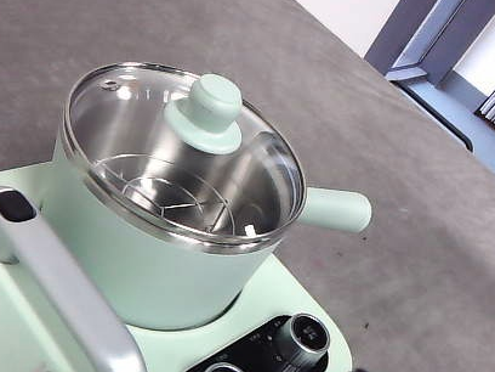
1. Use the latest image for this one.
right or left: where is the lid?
left
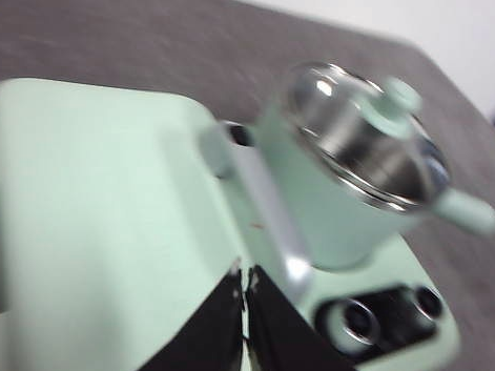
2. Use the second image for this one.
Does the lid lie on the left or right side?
right
